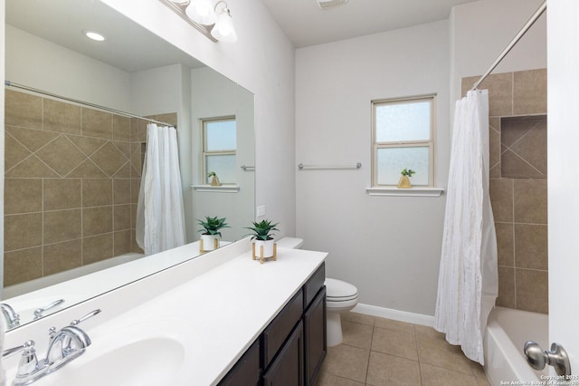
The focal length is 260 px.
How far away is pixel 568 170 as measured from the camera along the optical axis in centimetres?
53

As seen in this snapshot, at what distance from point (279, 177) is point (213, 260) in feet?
3.60

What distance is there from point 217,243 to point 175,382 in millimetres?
945

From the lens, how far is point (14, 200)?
2.48 feet

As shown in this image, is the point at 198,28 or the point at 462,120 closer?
the point at 198,28

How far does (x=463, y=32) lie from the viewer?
212 cm

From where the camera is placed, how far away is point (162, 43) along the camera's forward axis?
1.24m

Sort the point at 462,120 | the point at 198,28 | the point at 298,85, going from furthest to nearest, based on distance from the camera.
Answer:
the point at 298,85
the point at 462,120
the point at 198,28

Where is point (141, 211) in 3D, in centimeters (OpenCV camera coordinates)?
(-65, 8, 114)

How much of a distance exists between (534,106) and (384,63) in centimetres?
122

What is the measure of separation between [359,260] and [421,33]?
2.19m

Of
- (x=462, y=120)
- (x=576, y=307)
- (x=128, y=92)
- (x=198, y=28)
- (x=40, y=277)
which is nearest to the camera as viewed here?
(x=576, y=307)

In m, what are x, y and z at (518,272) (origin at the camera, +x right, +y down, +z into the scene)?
(1.82, 0.63, 2.06)

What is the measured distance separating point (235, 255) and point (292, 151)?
1375 mm

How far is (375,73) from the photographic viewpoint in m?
2.52

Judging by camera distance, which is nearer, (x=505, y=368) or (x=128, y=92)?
(x=128, y=92)

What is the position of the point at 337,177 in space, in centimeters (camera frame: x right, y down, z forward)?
(50, -16, 268)

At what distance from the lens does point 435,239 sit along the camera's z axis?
2385 mm

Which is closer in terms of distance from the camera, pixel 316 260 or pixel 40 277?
pixel 40 277

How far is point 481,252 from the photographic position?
6.07 feet

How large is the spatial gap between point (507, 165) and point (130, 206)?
2.66 m

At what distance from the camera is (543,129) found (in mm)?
2027

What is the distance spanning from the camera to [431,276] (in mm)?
2400
